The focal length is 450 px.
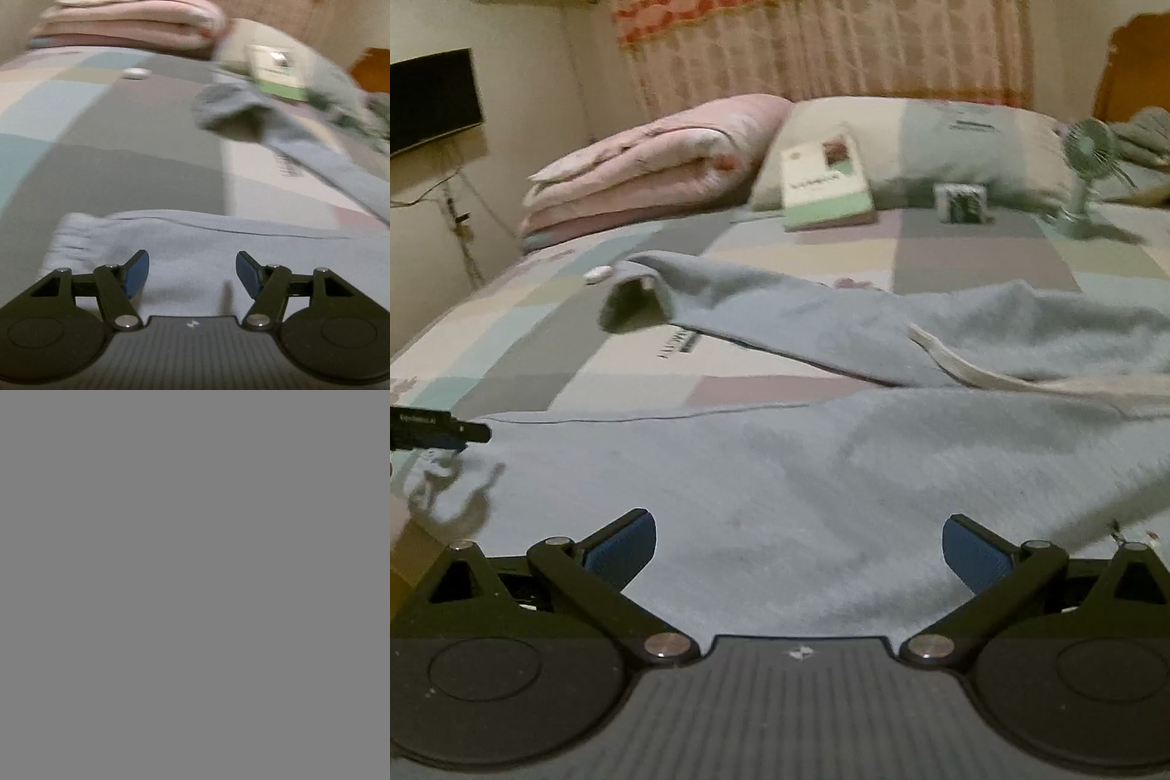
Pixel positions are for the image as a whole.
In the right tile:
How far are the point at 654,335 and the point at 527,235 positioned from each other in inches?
47.98

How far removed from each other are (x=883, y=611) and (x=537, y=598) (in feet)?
0.619

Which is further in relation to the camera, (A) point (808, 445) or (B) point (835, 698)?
(A) point (808, 445)

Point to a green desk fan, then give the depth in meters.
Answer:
[1085, 161], 0.508 meters

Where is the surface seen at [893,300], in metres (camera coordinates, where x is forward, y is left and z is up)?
(0.441, -0.115, 0.092)

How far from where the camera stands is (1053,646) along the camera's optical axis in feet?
0.154

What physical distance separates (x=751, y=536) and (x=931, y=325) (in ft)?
0.799

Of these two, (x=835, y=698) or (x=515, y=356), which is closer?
(x=835, y=698)

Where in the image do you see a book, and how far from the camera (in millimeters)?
[825, 185], 783 millimeters

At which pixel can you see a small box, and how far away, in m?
[964,204], 0.648 m

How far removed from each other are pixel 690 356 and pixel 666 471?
17.3cm

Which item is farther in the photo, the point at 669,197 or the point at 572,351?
the point at 669,197

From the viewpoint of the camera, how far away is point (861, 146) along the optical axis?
2.568ft

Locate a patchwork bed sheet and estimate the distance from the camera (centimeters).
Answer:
(985, 257), 54.6 centimeters

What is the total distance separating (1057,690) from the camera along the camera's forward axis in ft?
0.126

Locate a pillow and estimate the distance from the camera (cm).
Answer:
(936, 143), 72.6 cm

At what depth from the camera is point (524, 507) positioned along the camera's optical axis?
329mm

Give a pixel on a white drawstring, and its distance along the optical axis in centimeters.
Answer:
(1056, 383), 27.7 centimeters

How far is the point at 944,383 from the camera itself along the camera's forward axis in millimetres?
322

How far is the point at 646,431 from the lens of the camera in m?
0.382

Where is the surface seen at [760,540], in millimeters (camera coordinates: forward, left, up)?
(266, 13, -93)

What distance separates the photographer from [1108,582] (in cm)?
5.9

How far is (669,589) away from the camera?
25.1 centimetres
